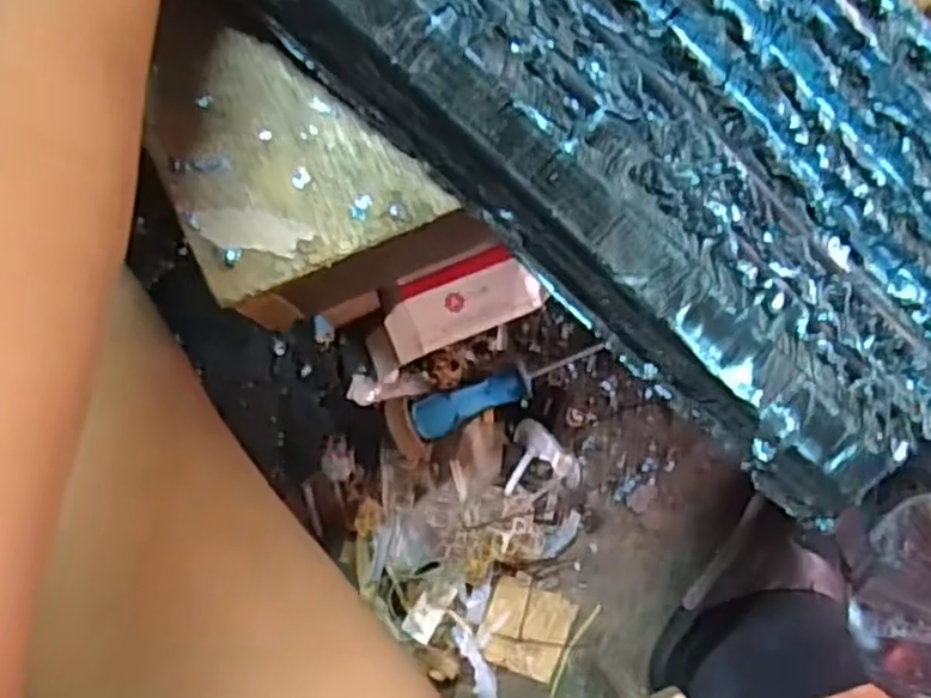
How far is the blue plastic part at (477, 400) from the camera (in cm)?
64.3
